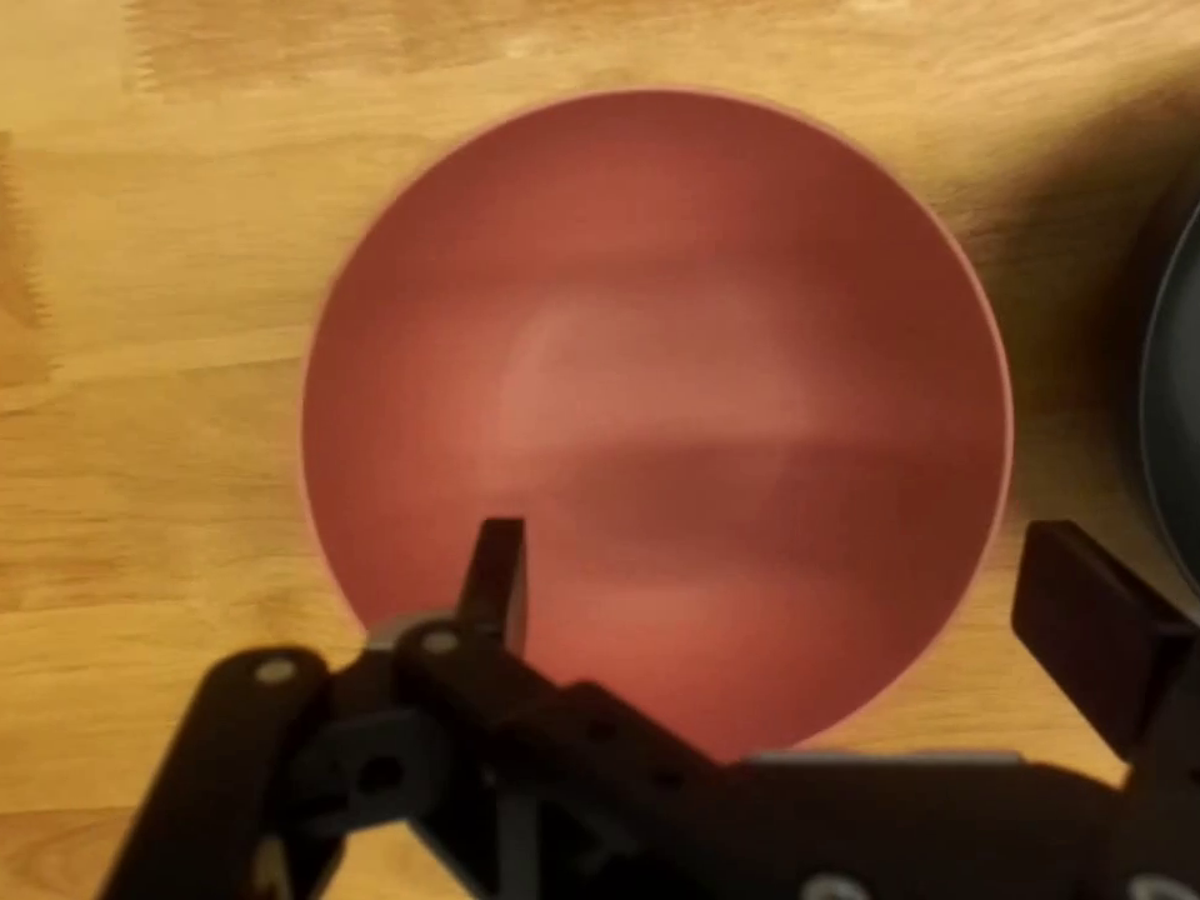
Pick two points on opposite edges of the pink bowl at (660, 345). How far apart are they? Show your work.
Actual size ≈ 16.8 cm
Edge pixels: (339, 278), (994, 526)
Apparent size = √((994 − 339)² + (526 − 278)²) = 700 px
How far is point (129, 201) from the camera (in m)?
0.282
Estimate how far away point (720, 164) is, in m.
0.231
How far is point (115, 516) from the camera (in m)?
0.307
